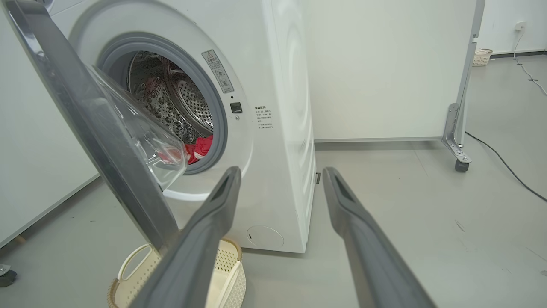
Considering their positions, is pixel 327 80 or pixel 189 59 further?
pixel 327 80

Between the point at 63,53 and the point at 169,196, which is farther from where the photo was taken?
the point at 169,196

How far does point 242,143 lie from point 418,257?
1.789 feet

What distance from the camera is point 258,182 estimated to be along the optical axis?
0.478 metres

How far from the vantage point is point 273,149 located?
0.421 m

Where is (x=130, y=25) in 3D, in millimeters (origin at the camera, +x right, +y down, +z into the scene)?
(-247, -250, 346)

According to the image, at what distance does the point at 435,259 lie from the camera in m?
0.529

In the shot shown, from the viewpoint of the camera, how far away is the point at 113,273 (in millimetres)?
660

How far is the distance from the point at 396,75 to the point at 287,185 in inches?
25.46

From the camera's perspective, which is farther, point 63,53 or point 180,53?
point 180,53

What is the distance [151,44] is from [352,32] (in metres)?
0.661

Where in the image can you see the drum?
[192, 98]

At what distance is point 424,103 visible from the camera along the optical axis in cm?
79.8

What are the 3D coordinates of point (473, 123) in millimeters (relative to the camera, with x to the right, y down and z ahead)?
(1081, -255, 1086)

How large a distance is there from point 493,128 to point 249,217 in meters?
1.313

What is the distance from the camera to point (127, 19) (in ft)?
1.119

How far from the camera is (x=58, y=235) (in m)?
0.877

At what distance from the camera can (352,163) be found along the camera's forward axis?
3.177ft
